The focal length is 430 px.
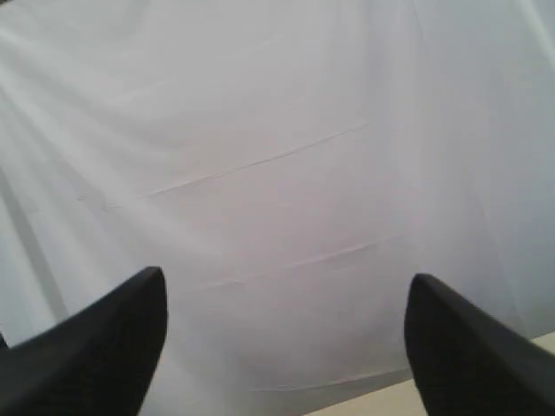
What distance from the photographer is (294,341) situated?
100.4 cm

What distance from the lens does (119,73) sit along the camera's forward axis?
1.003 m

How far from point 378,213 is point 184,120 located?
0.480 meters

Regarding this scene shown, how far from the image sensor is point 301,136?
93.9 centimetres

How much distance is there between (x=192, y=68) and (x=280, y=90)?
0.208m

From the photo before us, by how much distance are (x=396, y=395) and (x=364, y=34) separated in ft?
2.218

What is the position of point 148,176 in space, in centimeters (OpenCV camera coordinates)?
(-30.1, -7.5, 102.0)

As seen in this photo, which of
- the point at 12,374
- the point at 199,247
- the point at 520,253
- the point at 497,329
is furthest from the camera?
the point at 199,247

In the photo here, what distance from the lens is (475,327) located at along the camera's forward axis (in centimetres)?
8.8

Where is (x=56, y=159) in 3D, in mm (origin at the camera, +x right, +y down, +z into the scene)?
(-540, -119, 1066)

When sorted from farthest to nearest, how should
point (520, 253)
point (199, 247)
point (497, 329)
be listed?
1. point (199, 247)
2. point (520, 253)
3. point (497, 329)

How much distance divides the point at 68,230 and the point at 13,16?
1.743 feet

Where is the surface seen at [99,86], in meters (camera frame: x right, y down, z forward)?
(-0.417, -0.286, 1.016)

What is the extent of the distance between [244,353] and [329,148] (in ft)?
1.678

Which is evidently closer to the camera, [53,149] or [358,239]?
[358,239]

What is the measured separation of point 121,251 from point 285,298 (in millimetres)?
410

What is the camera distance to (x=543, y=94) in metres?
0.847

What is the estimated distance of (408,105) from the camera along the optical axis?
89.4cm

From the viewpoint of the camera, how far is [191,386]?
1062 mm

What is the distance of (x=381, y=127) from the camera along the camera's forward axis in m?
0.909

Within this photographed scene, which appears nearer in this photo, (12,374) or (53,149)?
(12,374)

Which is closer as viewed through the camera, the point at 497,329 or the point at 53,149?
the point at 497,329

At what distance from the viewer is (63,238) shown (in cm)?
109.1
